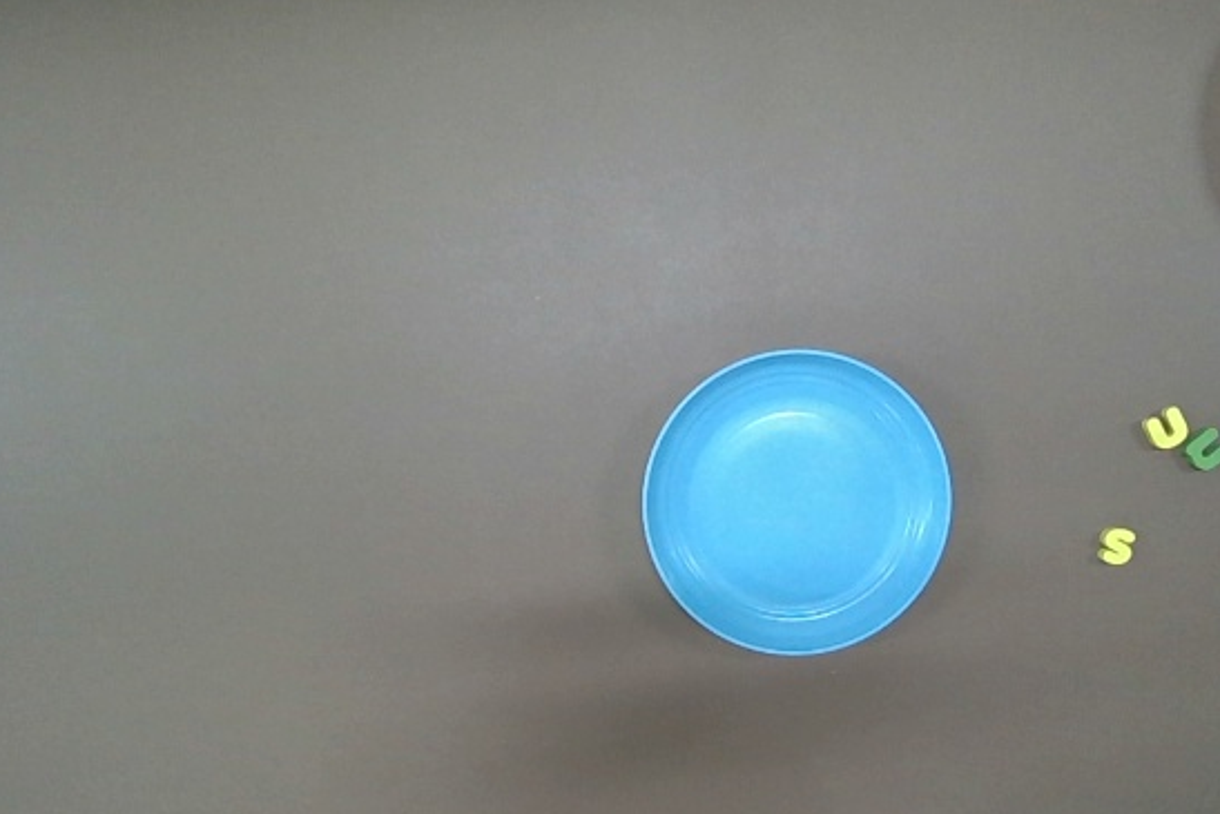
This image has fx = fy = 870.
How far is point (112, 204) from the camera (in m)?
0.552
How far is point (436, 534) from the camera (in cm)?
58.2
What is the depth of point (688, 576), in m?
0.566
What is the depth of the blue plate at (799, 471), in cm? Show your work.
Actual size ≈ 19.7 cm
Edges: (643, 502), (951, 502)
Apparent size = 951 - 643 = 308 px
Depth = focal length * actual size / apparent size = 870 * 19.7 / 308 = 55.6 cm
